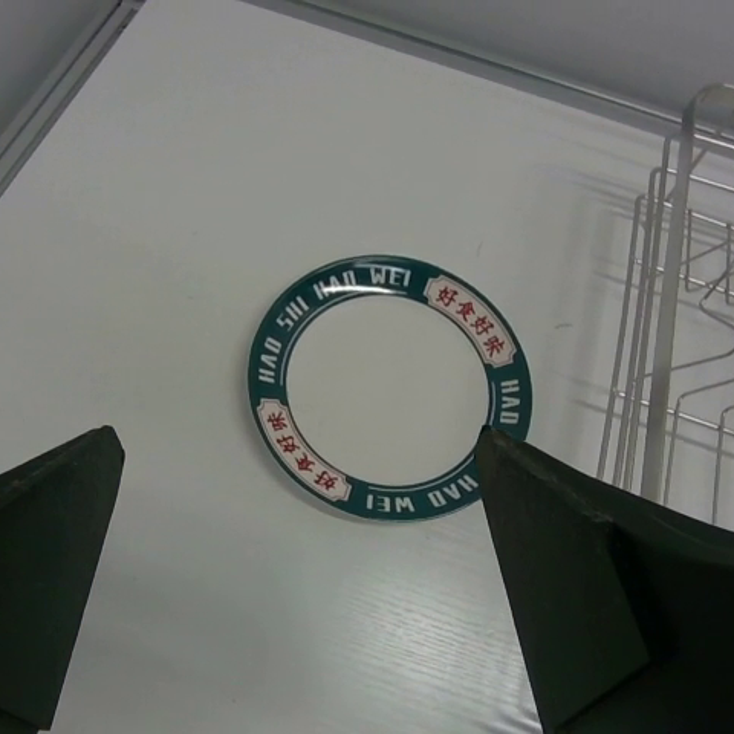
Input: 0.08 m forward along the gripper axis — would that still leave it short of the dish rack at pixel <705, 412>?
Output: yes
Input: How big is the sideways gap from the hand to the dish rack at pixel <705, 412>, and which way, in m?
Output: right 0.269
